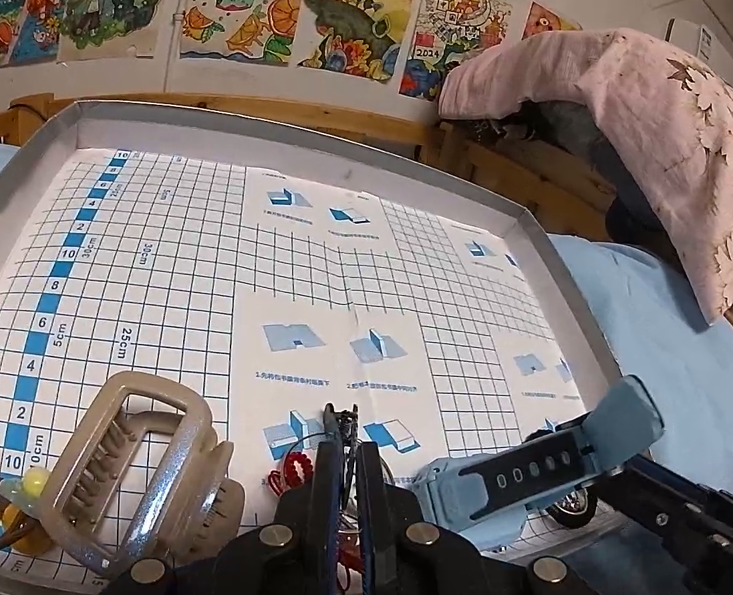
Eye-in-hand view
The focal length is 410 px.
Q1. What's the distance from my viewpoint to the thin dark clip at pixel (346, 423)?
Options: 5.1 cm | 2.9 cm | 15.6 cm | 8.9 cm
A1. 15.6 cm

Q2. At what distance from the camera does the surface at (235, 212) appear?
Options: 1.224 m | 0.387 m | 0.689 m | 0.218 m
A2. 0.218 m

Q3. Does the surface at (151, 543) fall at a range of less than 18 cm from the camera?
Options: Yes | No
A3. Yes

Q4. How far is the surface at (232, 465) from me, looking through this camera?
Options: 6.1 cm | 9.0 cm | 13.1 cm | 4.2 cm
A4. 13.1 cm

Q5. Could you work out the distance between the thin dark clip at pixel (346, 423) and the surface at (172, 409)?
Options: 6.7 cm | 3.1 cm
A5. 6.7 cm

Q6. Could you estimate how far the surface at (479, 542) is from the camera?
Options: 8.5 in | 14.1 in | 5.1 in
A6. 5.1 in

